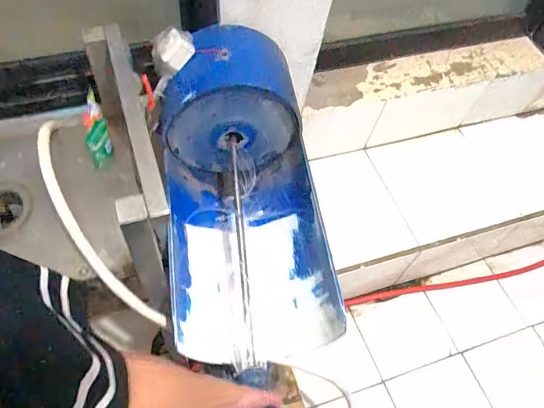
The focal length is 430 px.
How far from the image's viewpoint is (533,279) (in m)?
1.689

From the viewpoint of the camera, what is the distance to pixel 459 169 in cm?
174.5

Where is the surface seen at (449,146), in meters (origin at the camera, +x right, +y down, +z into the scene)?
(0.680, -0.221, 1.695)

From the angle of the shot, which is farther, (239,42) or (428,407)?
(428,407)

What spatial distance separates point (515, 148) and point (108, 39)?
5.289ft

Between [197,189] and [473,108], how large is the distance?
1.111m

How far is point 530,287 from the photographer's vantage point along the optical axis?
65.59 inches

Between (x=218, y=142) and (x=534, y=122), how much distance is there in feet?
4.651

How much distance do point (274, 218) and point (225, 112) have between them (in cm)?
25.1

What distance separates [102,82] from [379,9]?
1030 millimetres

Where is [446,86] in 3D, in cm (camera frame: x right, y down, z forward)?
(55.9, -37.7, 141.4)

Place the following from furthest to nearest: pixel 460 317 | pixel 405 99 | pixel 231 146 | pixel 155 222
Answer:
pixel 460 317
pixel 405 99
pixel 231 146
pixel 155 222

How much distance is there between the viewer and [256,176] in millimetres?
1003

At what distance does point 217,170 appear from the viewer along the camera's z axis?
3.246 ft

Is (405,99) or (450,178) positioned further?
(450,178)

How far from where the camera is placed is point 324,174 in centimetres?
154.2

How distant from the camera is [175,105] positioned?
83.9 cm

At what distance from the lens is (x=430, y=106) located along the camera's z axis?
1.454 meters

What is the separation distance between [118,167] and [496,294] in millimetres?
1438

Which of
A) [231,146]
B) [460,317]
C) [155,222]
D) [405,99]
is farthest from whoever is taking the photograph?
[460,317]

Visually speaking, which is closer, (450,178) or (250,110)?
(250,110)

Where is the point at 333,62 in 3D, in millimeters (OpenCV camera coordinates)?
(194, -453, 1383)

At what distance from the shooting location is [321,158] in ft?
4.977
